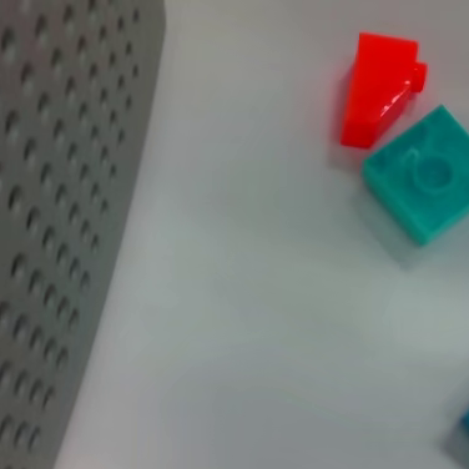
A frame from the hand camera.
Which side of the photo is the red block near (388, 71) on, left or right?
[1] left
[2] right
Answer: 2
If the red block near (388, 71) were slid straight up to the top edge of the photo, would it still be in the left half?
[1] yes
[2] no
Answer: 2
